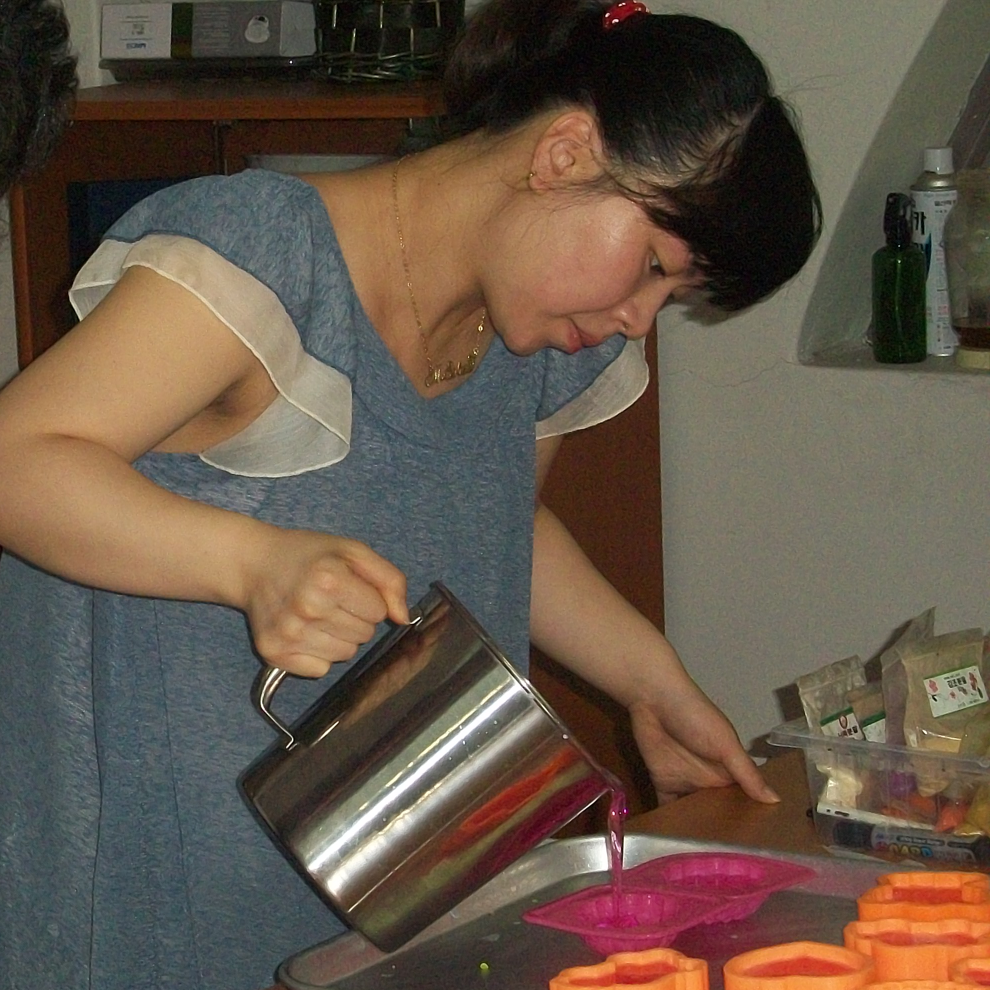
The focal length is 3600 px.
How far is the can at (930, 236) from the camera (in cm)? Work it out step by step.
Edge pixels: (933, 148), (933, 356)
Real size ≈ 22.2 cm
Apparent size = 356 - 148 = 208 px
Depth = focal length * real size / apparent size = 3600 * 22.2 / 208 = 384.2 cm
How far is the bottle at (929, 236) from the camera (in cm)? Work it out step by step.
Edge pixels: (933, 147), (934, 356)
Real size ≈ 22.4 cm
Apparent size = sqrt((934 - 933)^2 + (356 - 147)^2) = 209 px
Depth = focal length * real size / apparent size = 3600 * 22.4 / 209 = 385.8 cm
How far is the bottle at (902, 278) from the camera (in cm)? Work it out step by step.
Edge pixels: (900, 192), (898, 364)
Real size ≈ 18.0 cm
Apparent size = sqrt((900 - 898)^2 + (364 - 192)^2) = 172 px
Depth = focal length * real size / apparent size = 3600 * 18.0 / 172 = 376.7 cm
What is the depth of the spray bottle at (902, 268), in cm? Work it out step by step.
Edge pixels: (898, 192), (898, 364)
Real size ≈ 18.1 cm
Apparent size = 364 - 192 = 172 px
Depth = focal length * real size / apparent size = 3600 * 18.1 / 172 = 378.8 cm
